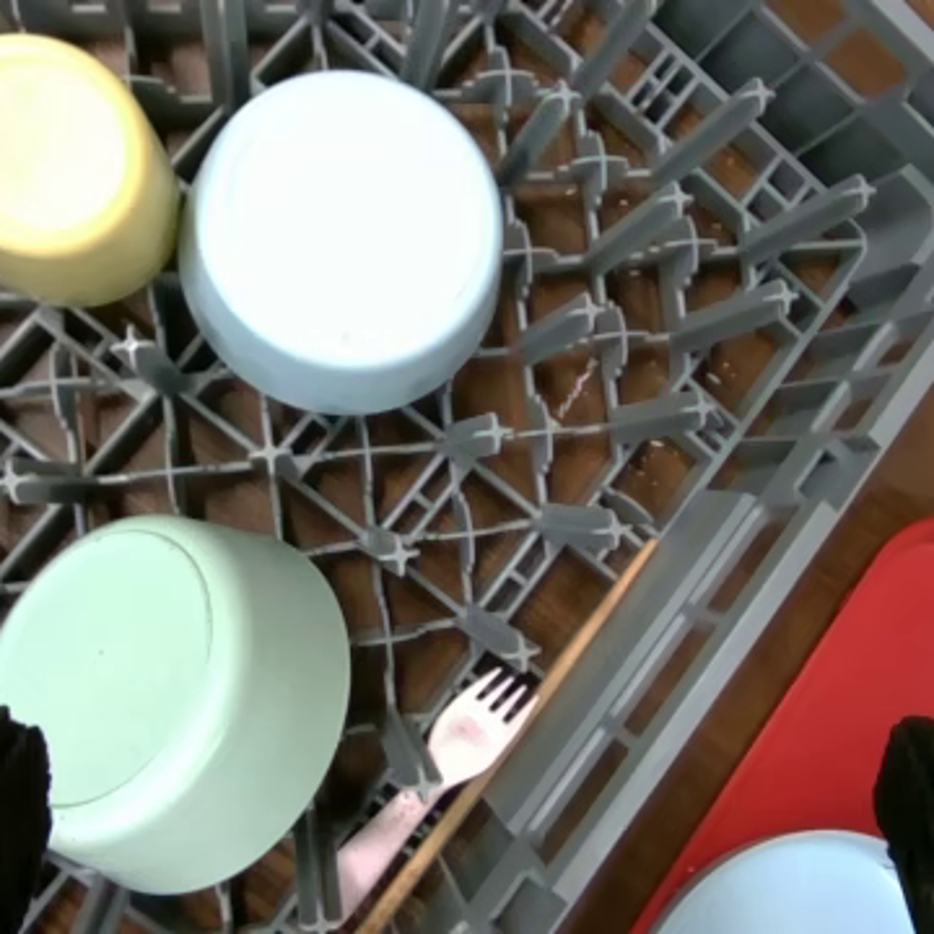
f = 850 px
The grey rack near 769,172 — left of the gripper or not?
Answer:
No.
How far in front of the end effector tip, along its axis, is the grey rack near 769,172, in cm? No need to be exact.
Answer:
~34 centimetres.
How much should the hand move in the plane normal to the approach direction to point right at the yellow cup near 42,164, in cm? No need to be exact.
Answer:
11 centimetres left and 5 centimetres up.
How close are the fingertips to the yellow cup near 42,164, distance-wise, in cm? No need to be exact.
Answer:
~20 centimetres.
